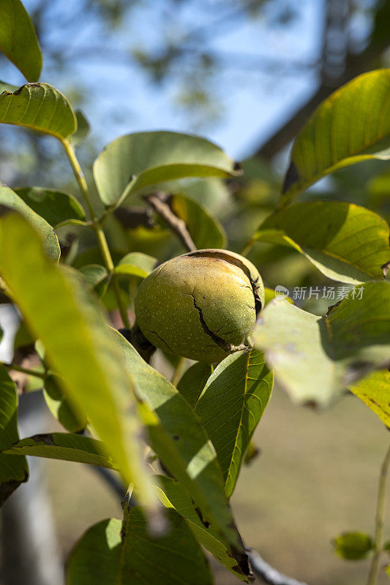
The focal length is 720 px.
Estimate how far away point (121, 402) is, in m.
0.148
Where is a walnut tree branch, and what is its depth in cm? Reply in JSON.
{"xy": [170, 218], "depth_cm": 32.3}
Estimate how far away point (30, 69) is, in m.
0.268
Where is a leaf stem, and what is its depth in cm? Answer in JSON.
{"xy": [97, 229], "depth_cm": 27.9}
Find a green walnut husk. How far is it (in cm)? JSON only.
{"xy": [200, 305], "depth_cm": 23.0}
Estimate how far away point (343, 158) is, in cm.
29.1
